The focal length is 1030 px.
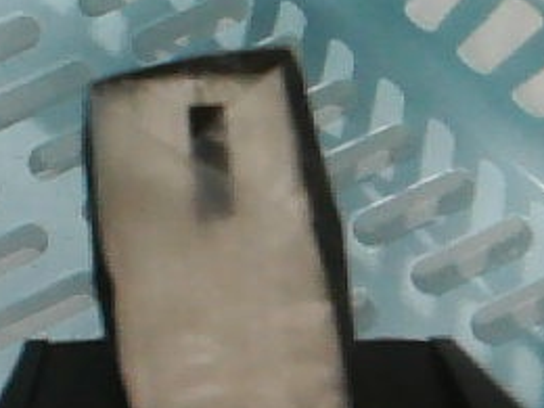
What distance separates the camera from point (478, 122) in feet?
1.016

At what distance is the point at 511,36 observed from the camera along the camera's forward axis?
261 mm

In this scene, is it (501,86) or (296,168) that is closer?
(296,168)

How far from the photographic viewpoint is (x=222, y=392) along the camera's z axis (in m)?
0.090

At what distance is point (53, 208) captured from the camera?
0.306 metres

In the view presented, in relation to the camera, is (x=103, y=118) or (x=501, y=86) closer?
(x=103, y=118)

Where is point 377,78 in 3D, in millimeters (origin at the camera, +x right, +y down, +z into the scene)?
(32, -38, 313)

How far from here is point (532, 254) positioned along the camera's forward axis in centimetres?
31.2

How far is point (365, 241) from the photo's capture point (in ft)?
1.015

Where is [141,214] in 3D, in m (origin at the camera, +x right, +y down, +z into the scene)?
(-0.012, 0.001, 0.093)

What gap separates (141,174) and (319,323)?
0.021 metres

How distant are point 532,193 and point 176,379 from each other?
0.239m

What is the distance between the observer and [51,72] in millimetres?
309

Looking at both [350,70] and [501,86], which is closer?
[501,86]

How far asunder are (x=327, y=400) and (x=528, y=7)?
17.3 cm

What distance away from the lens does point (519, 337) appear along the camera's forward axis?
310 millimetres

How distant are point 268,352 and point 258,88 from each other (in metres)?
0.024

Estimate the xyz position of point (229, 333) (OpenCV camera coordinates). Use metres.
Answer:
(-0.004, 0.011, 0.091)

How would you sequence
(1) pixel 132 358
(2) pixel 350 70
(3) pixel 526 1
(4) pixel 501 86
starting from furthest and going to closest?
(2) pixel 350 70
(4) pixel 501 86
(3) pixel 526 1
(1) pixel 132 358

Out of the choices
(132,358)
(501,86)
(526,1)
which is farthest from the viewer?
(501,86)

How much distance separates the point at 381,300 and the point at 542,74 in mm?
83

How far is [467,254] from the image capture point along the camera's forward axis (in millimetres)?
311
